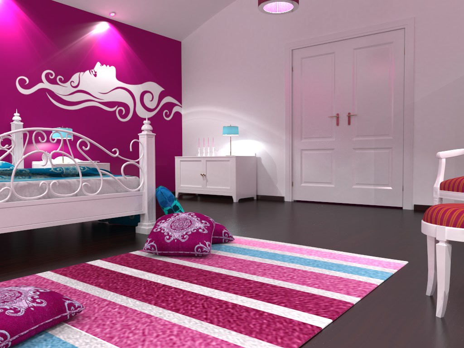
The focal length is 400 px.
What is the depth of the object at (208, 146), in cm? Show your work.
Edges: (203, 137), (203, 156)
Real size ≈ 27.9 cm
Size in pixels = 156 - 137 = 19 px
Distance from the camera = focal length * real size / size in pixels = 400 * 27.9 / 19 = 587.4 cm
